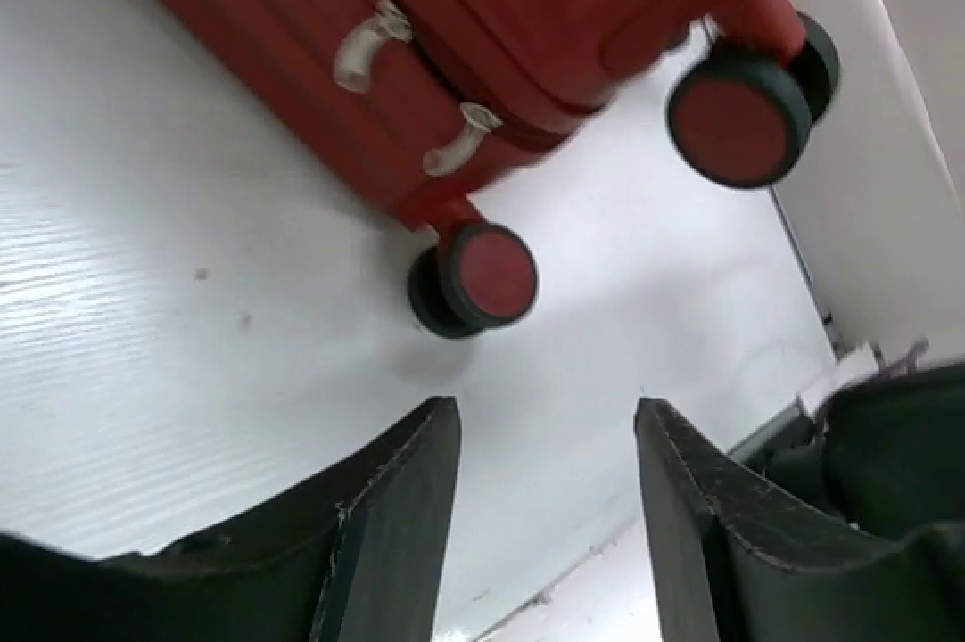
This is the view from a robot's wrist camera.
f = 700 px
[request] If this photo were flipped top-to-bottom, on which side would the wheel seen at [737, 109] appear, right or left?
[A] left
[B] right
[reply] [B]
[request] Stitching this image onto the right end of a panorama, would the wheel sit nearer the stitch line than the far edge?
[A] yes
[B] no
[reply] [B]
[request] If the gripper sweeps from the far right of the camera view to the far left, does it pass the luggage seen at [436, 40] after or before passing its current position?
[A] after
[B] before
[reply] [A]
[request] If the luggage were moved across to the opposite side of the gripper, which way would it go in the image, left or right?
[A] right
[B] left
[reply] [A]
